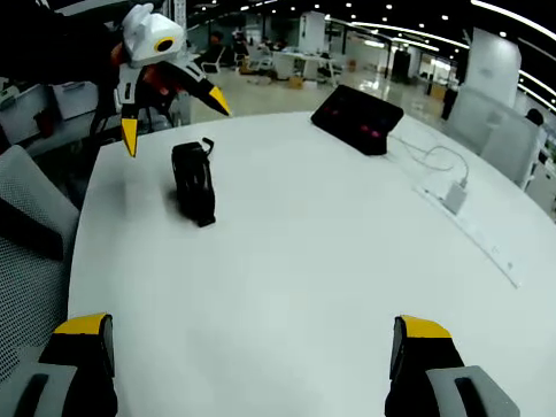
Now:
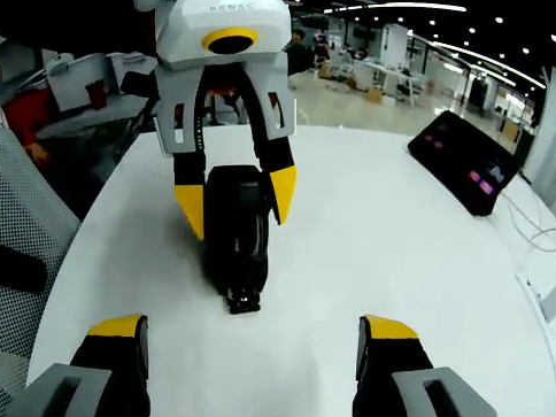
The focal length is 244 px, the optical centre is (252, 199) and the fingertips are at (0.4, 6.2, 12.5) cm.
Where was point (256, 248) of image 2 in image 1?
[206, 182]
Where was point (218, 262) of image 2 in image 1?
[190, 197]
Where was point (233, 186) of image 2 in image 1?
[187, 152]
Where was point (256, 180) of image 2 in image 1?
[199, 147]
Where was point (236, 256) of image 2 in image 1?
[196, 189]
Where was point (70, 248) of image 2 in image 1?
[76, 239]
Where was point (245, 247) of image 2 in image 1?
[200, 180]
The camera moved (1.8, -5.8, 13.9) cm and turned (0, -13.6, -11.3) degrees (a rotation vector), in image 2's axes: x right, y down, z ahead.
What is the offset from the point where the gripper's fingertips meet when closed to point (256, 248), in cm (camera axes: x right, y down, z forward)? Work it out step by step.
In image 1: (206, 182)
Lens distortion: small
Corrected for the turn = (206, 182) rotated by (0, 13.6, 11.3) degrees = (268, 179)
Disparity in y = 179 - 248 = -69 px
Pixels from centre = 179 - 199 = -20 px
Depth = (focal length · move down - pixels from centre · move ahead) / disparity = (244 · (-5.8) - (-20) · 13.9) / (-69) = (-1415.2 - (-278)) / (-69) = -1137.2 / (-69) = 16.5 cm
Right of the camera = (x - centre x) · depth / focal length = (256 - 252) · 16.5 / 244 = 0.3 cm
Down from the camera = (y - centre y) · depth / focal length = (248 - 199) · 16.5 / 244 = 3.3 cm
From the fingertips = (right, down, depth) - fingertips = (0.3, 3.3, 16.5) - (0.4, 6.2, 12.5) = (-0.1, -2.9, 4.0) cm
Is that point where the fingertips would close? no
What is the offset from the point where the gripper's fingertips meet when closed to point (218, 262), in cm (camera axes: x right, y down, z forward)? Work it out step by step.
In image 1: (190, 197)
Lens distortion: small
Corrected for the turn = (190, 197) rotated by (0, 13.6, 11.3) degrees = (250, 191)
Disparity in y = 191 - 262 = -71 px
Pixels from centre = 191 - 199 = -8 px
Depth = (focal length · move down - pixels from centre · move ahead) / disparity = (244 · (-5.8) - (-8) · 13.9) / (-71) = (-1415.2 - (-111.2)) / (-71) = -1304 / (-71) = 18.4 cm
Right of the camera ≈ -2.7 cm
Down from the camera ≈ 4.9 cm
From the fingertips = (right, down, depth) - fingertips = (-2.7, 4.9, 18.4) - (0.4, 6.2, 12.5) = (-3.1, -1.3, 5.9) cm
Is that point where the fingertips would close? no
